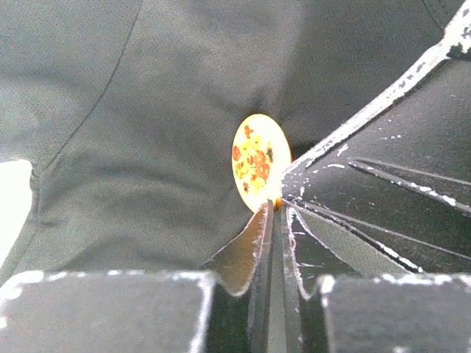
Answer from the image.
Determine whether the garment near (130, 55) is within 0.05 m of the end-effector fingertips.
no
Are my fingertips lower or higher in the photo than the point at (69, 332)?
higher
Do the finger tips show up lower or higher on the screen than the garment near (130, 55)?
lower
